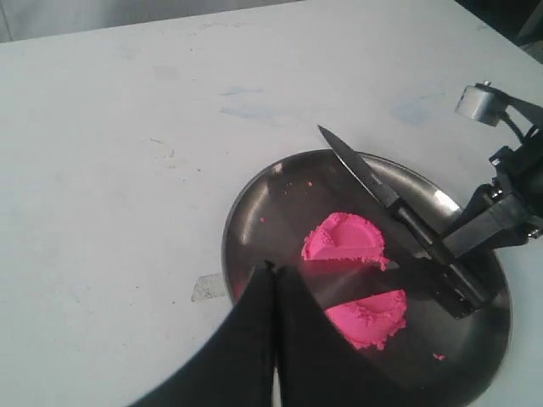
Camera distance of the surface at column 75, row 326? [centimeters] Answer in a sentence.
It's about 30.6 cm away.

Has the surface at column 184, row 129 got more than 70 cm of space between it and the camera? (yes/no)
no

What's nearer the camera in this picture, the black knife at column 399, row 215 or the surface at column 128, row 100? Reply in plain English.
The black knife at column 399, row 215, by the look of it.

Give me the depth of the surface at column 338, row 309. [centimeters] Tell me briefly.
Depth: 33.1 cm.

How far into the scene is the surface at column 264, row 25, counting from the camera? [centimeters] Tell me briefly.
63.3 cm.

